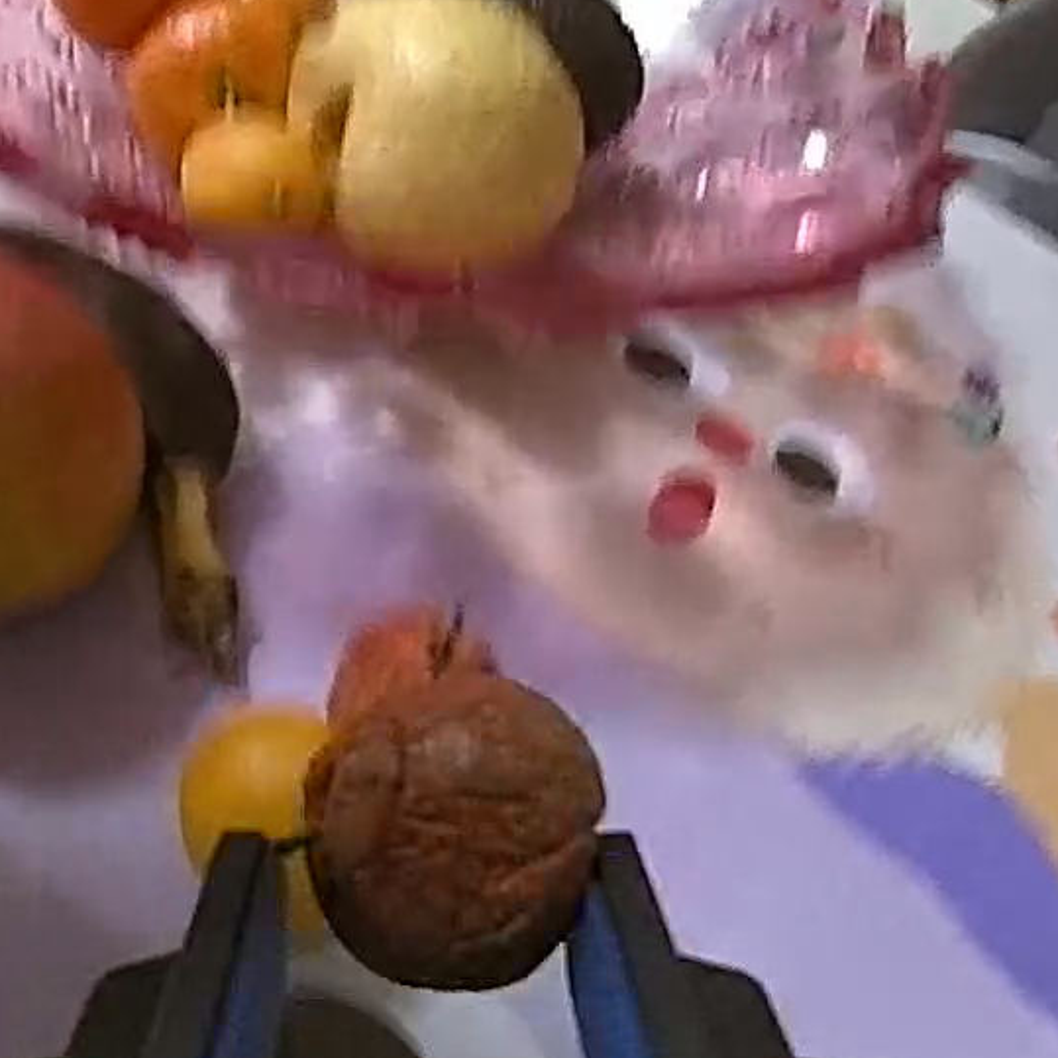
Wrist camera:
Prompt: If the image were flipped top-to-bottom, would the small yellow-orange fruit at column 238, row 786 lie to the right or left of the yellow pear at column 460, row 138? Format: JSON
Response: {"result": "left"}

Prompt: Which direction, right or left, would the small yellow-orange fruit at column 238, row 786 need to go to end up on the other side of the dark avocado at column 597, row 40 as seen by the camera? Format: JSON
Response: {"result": "right"}

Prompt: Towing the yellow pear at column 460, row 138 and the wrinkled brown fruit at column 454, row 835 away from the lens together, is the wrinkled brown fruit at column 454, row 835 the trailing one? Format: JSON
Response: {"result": "yes"}

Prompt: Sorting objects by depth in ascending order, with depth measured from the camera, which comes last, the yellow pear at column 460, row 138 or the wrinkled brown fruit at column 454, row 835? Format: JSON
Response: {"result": "the yellow pear"}

